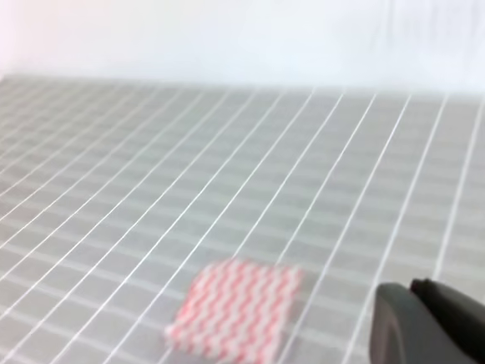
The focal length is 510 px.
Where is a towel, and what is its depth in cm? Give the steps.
Pixel: (236, 313)
Endpoints: (188, 293), (286, 322)
Size in pixels = √((286 - 188)² + (322 - 293)²) = 102 px
Real size ≈ 10.3 cm
Distance = focal length × real size / size in pixels = 510 × 10.3 / 102 = 51.5 cm
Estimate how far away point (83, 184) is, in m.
0.713
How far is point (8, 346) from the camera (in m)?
0.489
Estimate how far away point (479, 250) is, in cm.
49.7
